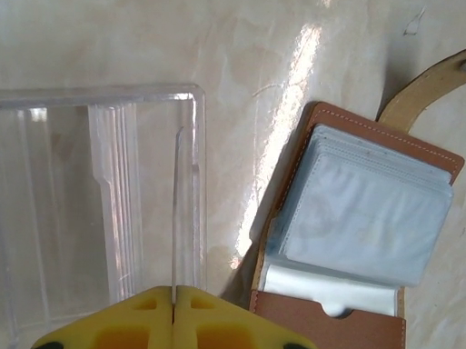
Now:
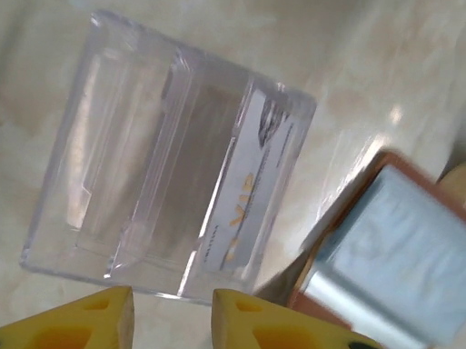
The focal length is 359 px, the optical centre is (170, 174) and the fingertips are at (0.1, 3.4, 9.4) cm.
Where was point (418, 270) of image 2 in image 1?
[375, 226]
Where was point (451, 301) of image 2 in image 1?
[414, 241]
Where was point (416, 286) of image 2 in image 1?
[376, 242]
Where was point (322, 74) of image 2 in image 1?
[214, 34]
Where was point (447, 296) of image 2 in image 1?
[410, 238]
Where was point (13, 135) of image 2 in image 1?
out of view
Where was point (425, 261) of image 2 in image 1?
[381, 213]
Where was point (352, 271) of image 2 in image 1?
[307, 254]
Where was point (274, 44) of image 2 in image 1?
[142, 18]
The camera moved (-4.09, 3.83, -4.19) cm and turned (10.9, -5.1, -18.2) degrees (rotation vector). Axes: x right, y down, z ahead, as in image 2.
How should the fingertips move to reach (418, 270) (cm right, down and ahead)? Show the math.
Same point in image 1: (375, 226)
Lens distortion: small
Corrected for the turn = (375, 226) rotated by (-10.9, 5.1, 18.2) degrees = (393, 379)
Disparity in y = 379 − 270 = 109 px
Pixels from centre = 379 − 174 = 205 px
Depth = (focal length × move down − pixels from centre × move ahead) / disparity = (359 × 3.83 − 205 × (-4.19)) / 109 = (1374.97 − (-858.95)) / 109 = 2233.92 / 109 = 20.5 cm
Right of the camera ≈ 14.4 cm
Down from the camera ≈ 5.6 cm
From the fingertips = (right, down, depth) − fingertips = (14.4, 5.6, 20.5) − (0.1, 3.4, 9.4) = (14.3, 2.2, 11.1) cm
Would closing now pinch that exact spot? no
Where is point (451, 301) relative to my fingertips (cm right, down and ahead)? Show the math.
Same point in image 1: (414, 241)
Lens distortion: small
Corrected for the turn = (414, 241) rotated by (-10.9, 5.1, 18.2) degrees = (435, 414)
Disparity in y = 414 − 301 = 113 px
Pixels from centre = 414 − 174 = 240 px
Depth = (focal length × move down − pixels from centre × move ahead) / disparity = (359 × 3.83 − 240 × (-4.19)) / 113 = (1374.97 − (-1005.6)) / 113 = 2380.57 / 113 = 21.1 cm
Right of the camera ≈ 16.8 cm
Down from the camera ≈ 7.5 cm
From the fingertips = (right, down, depth) − fingertips = (16.8, 7.5, 21.1) − (0.1, 3.4, 9.4) = (16.7, 4.1, 11.7) cm
Would closing now pinch that exact spot? no
